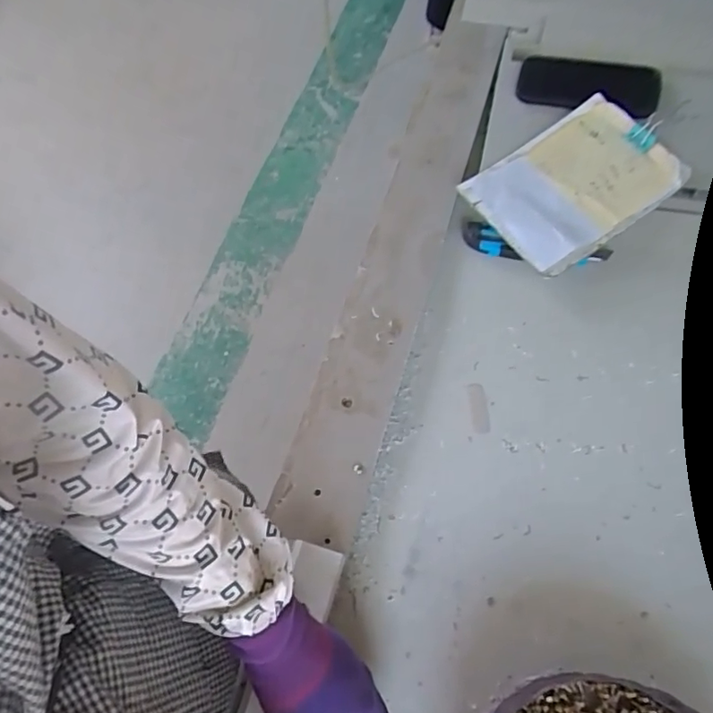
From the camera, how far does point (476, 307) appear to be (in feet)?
1.989

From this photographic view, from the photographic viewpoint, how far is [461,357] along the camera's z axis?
0.587 meters

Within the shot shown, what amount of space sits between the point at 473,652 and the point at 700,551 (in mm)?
222

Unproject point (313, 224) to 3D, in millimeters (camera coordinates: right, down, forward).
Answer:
(-123, -382, 1580)

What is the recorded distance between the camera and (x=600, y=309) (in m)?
0.595

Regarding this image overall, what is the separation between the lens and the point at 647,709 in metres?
0.437

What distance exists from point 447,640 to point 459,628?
1.5 cm

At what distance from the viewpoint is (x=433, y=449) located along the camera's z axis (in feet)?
1.806

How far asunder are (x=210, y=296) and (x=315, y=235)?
34.4 centimetres

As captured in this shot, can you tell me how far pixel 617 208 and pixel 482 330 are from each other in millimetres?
202

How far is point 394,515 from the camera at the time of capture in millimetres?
524

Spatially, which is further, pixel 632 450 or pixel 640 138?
pixel 640 138

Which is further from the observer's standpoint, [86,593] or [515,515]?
[515,515]

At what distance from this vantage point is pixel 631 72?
656 mm

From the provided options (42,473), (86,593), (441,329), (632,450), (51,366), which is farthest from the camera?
(441,329)

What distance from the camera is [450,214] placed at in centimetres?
64.9

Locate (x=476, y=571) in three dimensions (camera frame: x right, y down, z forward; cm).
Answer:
(10.9, 19.7, 49.9)

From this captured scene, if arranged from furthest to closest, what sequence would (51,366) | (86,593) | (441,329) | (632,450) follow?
(441,329) → (632,450) → (86,593) → (51,366)

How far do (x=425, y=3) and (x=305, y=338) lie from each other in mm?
978

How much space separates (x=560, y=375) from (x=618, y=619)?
0.231 meters

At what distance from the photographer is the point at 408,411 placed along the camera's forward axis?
56.9 centimetres

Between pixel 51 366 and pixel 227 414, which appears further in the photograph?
pixel 227 414

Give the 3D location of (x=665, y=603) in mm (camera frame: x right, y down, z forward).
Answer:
(270, 215, 476)
